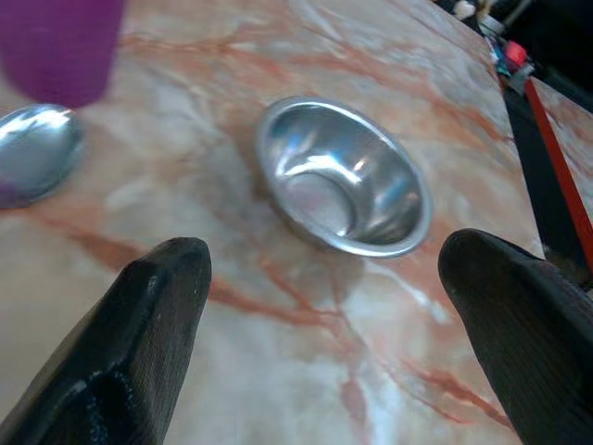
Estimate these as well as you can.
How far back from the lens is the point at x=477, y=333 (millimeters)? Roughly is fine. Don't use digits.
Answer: Eighty-eight millimetres.
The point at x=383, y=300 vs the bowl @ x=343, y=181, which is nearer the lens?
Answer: The point at x=383, y=300.
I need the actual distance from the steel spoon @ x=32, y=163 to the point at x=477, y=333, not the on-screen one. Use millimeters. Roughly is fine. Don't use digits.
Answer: One hundred ninety-two millimetres.
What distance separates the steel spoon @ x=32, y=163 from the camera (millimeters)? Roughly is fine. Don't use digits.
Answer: One hundred seventy-two millimetres.
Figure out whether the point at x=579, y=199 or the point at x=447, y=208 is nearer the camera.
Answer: The point at x=447, y=208.
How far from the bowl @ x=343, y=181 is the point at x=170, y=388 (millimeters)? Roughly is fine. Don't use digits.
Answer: Two hundred twelve millimetres.
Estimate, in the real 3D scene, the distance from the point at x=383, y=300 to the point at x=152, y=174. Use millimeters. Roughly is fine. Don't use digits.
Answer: One hundred fifty-seven millimetres.
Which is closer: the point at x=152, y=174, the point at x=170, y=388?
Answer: The point at x=170, y=388.
